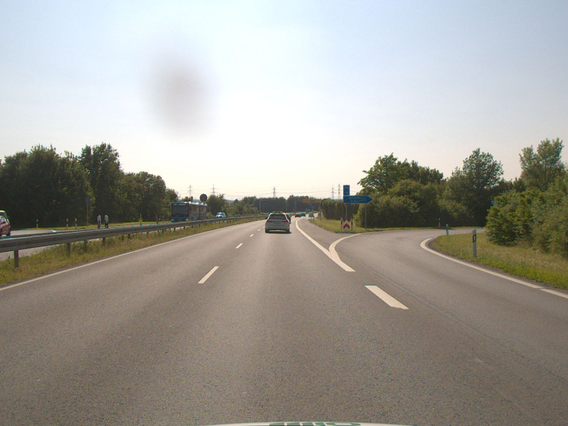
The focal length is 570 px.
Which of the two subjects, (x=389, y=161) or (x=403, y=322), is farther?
(x=389, y=161)

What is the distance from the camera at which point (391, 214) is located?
209ft

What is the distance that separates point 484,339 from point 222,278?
289 inches

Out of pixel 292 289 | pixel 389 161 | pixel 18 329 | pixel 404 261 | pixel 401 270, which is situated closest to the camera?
pixel 18 329

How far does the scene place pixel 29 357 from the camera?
6.00 meters

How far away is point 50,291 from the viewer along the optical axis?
1091 cm

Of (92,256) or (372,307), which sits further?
(92,256)

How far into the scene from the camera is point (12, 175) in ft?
256

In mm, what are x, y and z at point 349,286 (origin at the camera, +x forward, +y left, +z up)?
(12149, -1395, -1476)

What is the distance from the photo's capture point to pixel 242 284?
12188 millimetres

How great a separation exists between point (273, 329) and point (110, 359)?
7.54ft

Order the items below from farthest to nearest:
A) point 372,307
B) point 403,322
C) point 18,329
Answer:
point 372,307 → point 403,322 → point 18,329

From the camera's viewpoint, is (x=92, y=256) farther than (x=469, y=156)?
No

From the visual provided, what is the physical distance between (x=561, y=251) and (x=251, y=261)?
15198mm

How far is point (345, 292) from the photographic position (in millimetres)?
11090

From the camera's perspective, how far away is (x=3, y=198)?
78553 millimetres

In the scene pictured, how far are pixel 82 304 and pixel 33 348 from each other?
9.87 feet

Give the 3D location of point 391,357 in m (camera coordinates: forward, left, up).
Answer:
(6.12, -1.15, -1.47)

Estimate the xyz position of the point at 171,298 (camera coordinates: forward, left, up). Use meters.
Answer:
(10.19, 1.99, -1.44)

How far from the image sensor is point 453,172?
79337 millimetres

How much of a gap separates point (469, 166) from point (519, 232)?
44150mm

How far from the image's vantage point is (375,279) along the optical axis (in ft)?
43.7

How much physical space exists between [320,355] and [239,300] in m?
3.87
